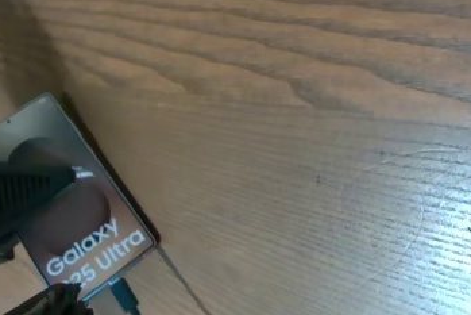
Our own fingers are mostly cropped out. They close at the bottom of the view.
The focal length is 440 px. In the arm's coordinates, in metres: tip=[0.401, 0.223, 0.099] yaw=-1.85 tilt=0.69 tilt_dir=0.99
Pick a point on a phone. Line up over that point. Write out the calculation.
Phone: pixel (88, 238)
Where the gripper would land: (447, 186)
Offset right in the image ≈ -0.243 m
Offset up in the image ≈ -0.084 m
Image right, in the arm's axes = (cos(yaw), sin(yaw)) = (cos(-1.85), sin(-1.85)) = (-0.276, -0.961)
Image up, in the arm's axes = (-sin(yaw), cos(yaw)) = (0.961, -0.276)
Move = offset right × image right + offset up × image up = -0.243 × (-0.276, -0.961) + (-0.084) × (0.961, -0.276) = (-0.014, 0.257) m
Goal = tip + move = (0.401, 0.223) + (-0.014, 0.257) = (0.387, 0.480) m
Distance to move = √((-0.014)² + 0.257²) = 0.257 m
Lined up already (within 0.02 m)? 0.257 ≥ 0.02, so no
